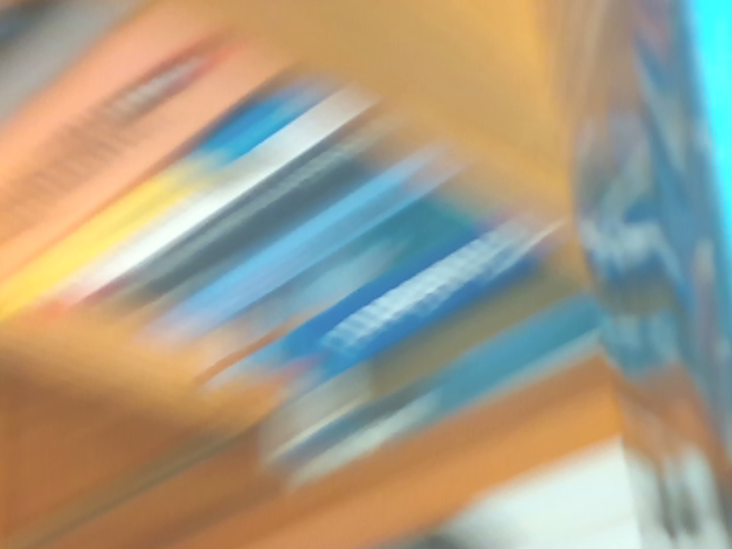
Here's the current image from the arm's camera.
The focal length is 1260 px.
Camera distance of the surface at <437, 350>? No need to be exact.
Depth: 418 mm.
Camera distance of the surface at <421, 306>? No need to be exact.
Depth: 411 mm.
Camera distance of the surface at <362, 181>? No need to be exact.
Depth: 375 mm.
